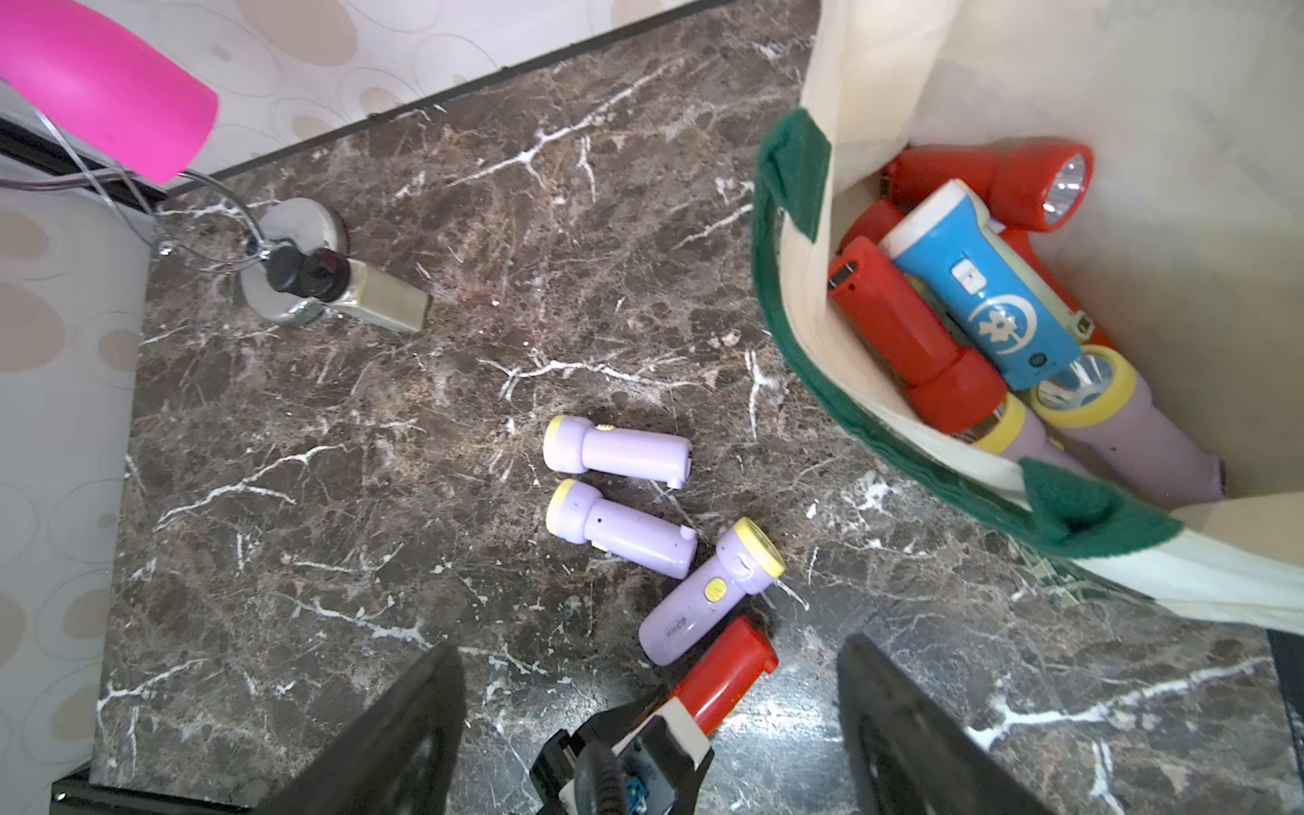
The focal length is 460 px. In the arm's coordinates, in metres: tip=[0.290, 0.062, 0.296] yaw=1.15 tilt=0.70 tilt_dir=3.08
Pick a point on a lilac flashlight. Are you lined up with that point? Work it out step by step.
Lilac flashlight: at (744, 564)
Going straight down, the gripper lands at: (749, 546)
Error right in the image ≈ -0.004 m
Error up in the image ≈ -0.013 m
Image right, in the arm's axes = (cos(yaw), sin(yaw)) = (cos(1.15), sin(1.15)) = (0.408, 0.913)
Image up, in the arm's axes = (-sin(yaw), cos(yaw)) = (-0.913, 0.408)
Move = error right * image right + error up * image up = -0.004 * (0.408, 0.913) + (-0.013) * (-0.913, 0.408) = (0.010, -0.009) m
Target = tip + move = (0.290, 0.062) + (0.010, -0.009) = (0.300, 0.053) m
Length of the move = sqrt(0.010^2 + (-0.009)^2) = 0.013 m
Lined up (within 0.02 m)? 0.013 < 0.02, so yes
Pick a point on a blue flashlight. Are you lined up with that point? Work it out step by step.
Blue flashlight: at (944, 247)
Going straight down, the gripper lands at: (749, 546)
Error right in the image ≈ 0.119 m
Error up in the image ≈ 0.161 m
Image right, in the arm's axes = (cos(yaw), sin(yaw)) = (cos(1.15), sin(1.15)) = (0.408, 0.913)
Image up, in the arm's axes = (-sin(yaw), cos(yaw)) = (-0.913, 0.408)
Move = error right * image right + error up * image up = 0.119 * (0.408, 0.913) + 0.161 * (-0.913, 0.408) = (-0.098, 0.174) m
Target = tip + move = (0.290, 0.062) + (-0.098, 0.174) = (0.192, 0.236) m
Length of the move = sqrt((-0.098)^2 + 0.174^2) = 0.200 m
Lined up (within 0.02 m)? 0.200 >= 0.02, so no
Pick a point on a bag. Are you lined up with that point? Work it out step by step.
Bag: at (1165, 83)
Going straight down, the gripper lands at: (749, 546)
Error right in the image ≈ 0.215 m
Error up in the image ≈ 0.219 m
Image right, in the arm's axes = (cos(yaw), sin(yaw)) = (cos(1.15), sin(1.15)) = (0.408, 0.913)
Image up, in the arm's axes = (-sin(yaw), cos(yaw)) = (-0.913, 0.408)
Move = error right * image right + error up * image up = 0.215 * (0.408, 0.913) + 0.219 * (-0.913, 0.408) = (-0.112, 0.286) m
Target = tip + move = (0.290, 0.062) + (-0.112, 0.286) = (0.178, 0.348) m
Length of the move = sqrt((-0.112)^2 + 0.286^2) = 0.307 m
Lined up (within 0.02 m)? 0.307 >= 0.02, so no
